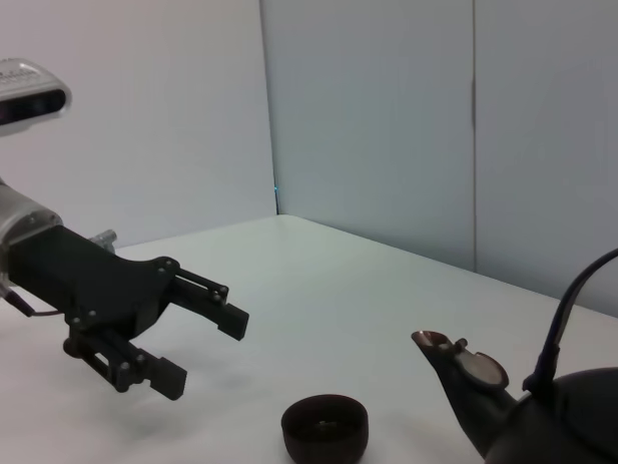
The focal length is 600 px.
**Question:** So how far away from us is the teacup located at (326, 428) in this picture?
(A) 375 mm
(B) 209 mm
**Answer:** A

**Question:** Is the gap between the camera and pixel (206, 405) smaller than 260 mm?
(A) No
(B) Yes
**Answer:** A

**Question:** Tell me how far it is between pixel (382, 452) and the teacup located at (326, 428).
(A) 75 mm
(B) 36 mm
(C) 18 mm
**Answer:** B

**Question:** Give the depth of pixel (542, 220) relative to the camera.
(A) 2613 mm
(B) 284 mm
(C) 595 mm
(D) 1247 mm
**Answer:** C

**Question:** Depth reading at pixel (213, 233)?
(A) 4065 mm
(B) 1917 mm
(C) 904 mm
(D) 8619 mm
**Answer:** C

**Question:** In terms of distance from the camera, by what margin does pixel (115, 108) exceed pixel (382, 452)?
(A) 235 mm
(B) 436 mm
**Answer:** B

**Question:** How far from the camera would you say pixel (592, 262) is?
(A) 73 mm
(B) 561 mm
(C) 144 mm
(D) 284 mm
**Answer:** B

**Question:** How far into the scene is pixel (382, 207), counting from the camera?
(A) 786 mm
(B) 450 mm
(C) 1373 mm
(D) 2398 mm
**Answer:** A

